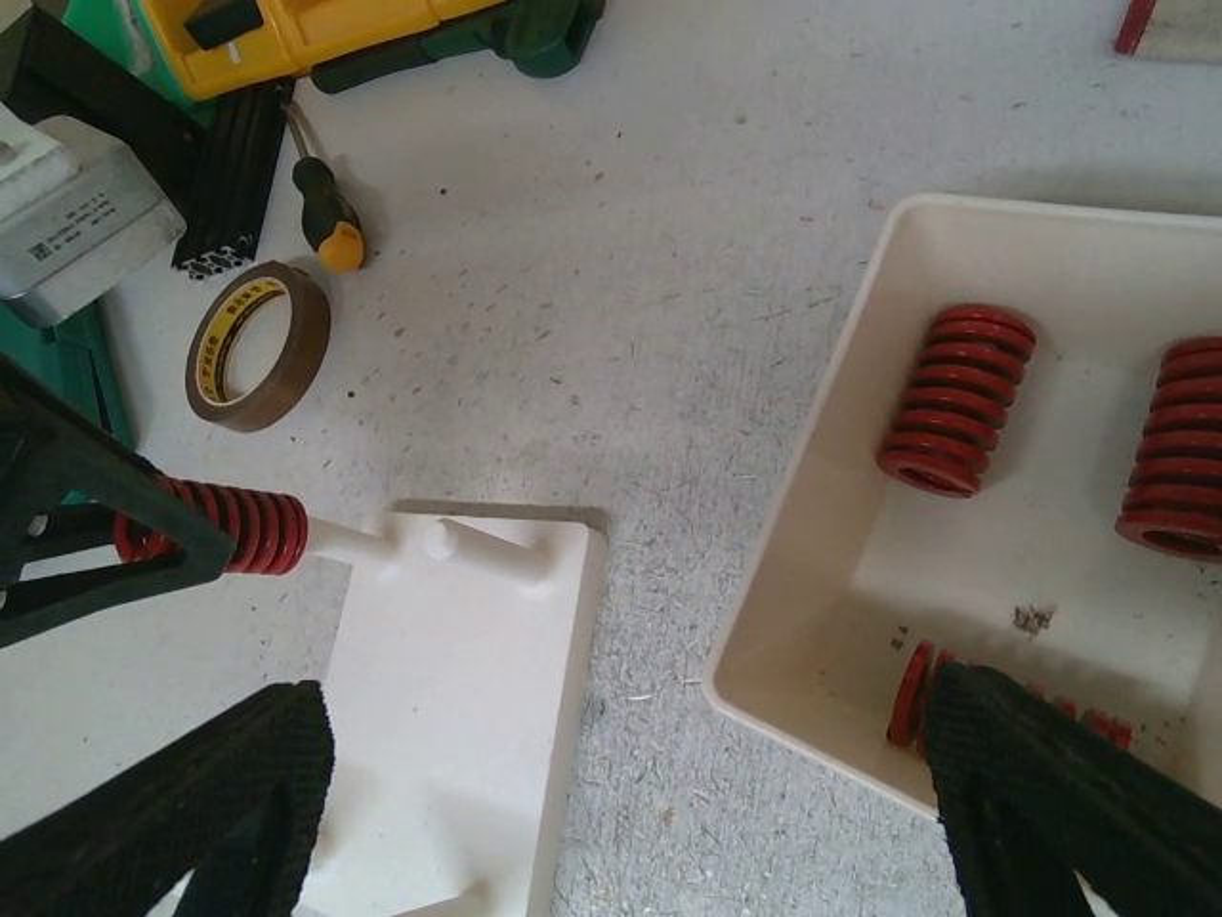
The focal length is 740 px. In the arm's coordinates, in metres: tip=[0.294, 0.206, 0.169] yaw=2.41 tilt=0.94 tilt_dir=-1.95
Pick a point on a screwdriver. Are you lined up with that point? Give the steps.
Screwdriver: pixel (329, 218)
Going straight down, the gripper lands at: (787, 731)
Offset right in the picture ≈ -0.237 m
Offset up in the picture ≈ 0.268 m
Picture right, in the arm's axes = (cos(yaw), sin(yaw)) = (cos(2.41), sin(2.41)) = (-0.744, 0.668)
Picture up, in the arm's axes = (-sin(yaw), cos(yaw)) = (-0.668, -0.744)
Move = offset right * picture right + offset up * picture up = -0.237 * (-0.744, 0.668) + 0.268 * (-0.668, -0.744) = (-0.003, -0.358) m
New position = tip + move = (0.294, 0.206) + (-0.003, -0.358) = (0.291, -0.152) m
Distance to move = sqrt((-0.003)^2 + (-0.358)^2) = 0.358 m
Lined up (within 0.02 m)? 0.358 >= 0.02, so no
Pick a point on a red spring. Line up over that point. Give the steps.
Red spring: pixel (969, 371)
Going straight down, the gripper lands at: (787, 731)
Offset right in the picture ≈ 0.053 m
Offset up in the picture ≈ 0.098 m
Picture right, in the arm's axes = (cos(yaw), sin(yaw)) = (cos(2.41), sin(2.41)) = (-0.744, 0.668)
Picture up, in the arm's axes = (-sin(yaw), cos(yaw)) = (-0.668, -0.744)
Move = offset right * picture right + offset up * picture up = 0.053 * (-0.744, 0.668) + 0.098 * (-0.668, -0.744) = (-0.105, -0.038) m
New position = tip + move = (0.294, 0.206) + (-0.105, -0.038) = (0.189, 0.168) m
Distance to move = sqrt((-0.105)^2 + (-0.038)^2) = 0.112 m
Lined up to begin with (within 0.02 m)? 0.112 >= 0.02, so no
